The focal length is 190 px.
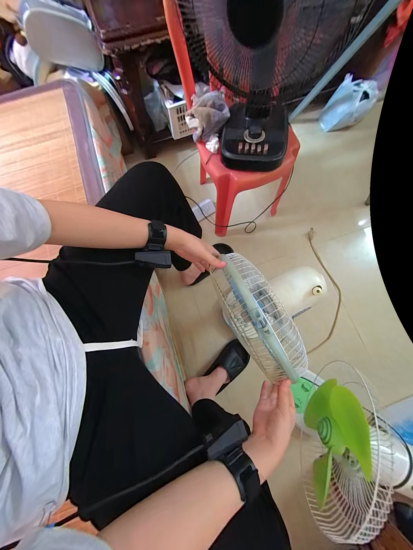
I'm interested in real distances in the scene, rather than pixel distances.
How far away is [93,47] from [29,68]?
0.765 feet

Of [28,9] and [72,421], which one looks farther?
[28,9]

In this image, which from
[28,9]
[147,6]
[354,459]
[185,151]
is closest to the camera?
[354,459]

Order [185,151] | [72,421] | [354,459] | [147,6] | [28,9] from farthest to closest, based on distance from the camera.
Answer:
[185,151]
[147,6]
[28,9]
[354,459]
[72,421]

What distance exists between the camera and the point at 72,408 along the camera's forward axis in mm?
264

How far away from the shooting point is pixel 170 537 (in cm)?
21.5

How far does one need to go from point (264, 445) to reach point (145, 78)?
1248 millimetres

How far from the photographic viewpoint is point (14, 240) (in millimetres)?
233

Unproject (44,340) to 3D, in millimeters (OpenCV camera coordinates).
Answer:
(-226, 91, 262)

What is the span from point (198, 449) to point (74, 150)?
0.807 metres

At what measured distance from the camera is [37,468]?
212mm

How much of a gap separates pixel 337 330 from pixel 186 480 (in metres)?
0.805

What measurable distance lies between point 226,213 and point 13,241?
0.621 metres

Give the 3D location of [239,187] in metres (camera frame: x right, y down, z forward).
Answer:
(0.110, -0.287, 0.614)

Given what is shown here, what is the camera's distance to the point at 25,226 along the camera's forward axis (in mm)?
247

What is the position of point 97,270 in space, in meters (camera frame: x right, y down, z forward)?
(-0.223, -0.008, 0.382)

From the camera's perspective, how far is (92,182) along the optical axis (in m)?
0.550

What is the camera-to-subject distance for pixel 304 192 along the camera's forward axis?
90.4 centimetres

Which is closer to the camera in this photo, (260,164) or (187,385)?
(260,164)

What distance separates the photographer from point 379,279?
77.4 centimetres

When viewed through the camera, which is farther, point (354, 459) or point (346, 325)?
point (346, 325)

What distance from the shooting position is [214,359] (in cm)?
74.7

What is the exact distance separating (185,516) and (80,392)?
212 mm
